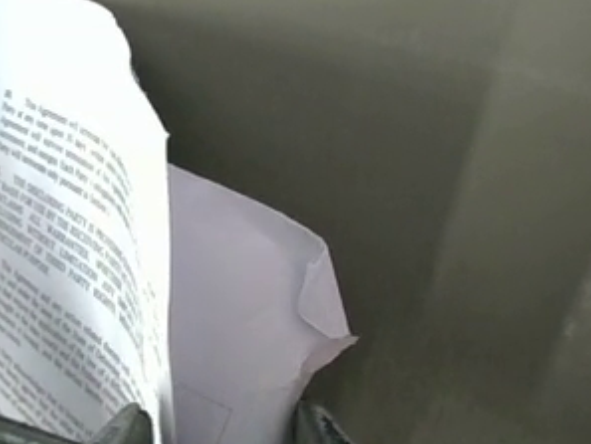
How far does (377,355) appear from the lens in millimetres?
157

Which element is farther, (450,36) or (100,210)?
(100,210)

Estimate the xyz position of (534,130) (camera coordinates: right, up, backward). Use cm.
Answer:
(4.0, 1.5, -13.7)

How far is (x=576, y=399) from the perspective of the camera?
130mm

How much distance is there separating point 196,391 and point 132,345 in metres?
0.04

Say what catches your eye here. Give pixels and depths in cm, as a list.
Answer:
- files (54, 227): 22.6 cm

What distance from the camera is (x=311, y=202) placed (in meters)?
0.17

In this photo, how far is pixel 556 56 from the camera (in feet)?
0.44

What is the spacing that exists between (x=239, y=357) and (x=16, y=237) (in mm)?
117

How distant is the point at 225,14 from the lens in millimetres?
188

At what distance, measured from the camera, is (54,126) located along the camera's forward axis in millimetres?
220

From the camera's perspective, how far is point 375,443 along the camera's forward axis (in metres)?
0.16

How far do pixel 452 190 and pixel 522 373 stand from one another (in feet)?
0.12

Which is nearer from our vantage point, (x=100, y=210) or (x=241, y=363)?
(x=241, y=363)

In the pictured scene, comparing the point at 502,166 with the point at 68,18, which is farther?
the point at 68,18

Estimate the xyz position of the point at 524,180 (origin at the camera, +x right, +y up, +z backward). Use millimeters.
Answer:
(39, 7, -138)

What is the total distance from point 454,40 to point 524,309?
50 mm

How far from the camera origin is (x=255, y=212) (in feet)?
0.56
